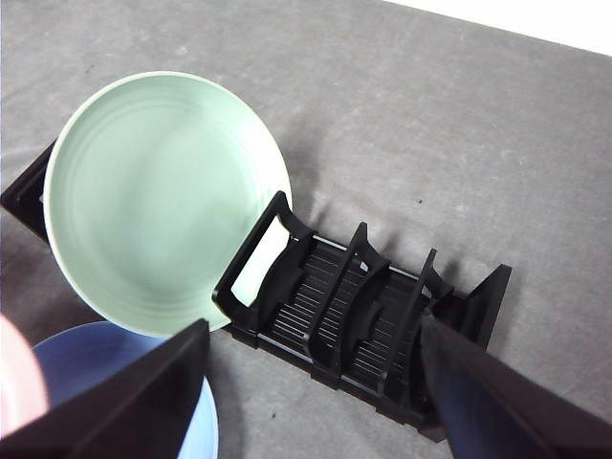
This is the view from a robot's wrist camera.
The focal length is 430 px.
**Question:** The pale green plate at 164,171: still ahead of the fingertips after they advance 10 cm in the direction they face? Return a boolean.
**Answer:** true

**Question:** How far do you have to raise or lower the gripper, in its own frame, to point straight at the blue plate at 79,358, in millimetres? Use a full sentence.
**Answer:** The up/down offset of the blue plate at 79,358 from the tool axis, in the tool frame, is 161 mm down.

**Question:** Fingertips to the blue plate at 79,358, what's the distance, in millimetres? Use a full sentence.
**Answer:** Measured at the fingertips, my distance to the blue plate at 79,358 is 321 mm.

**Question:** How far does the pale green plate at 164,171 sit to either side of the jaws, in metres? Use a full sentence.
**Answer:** Taken left-right from the claw, the pale green plate at 164,171 is located 0.12 m left.

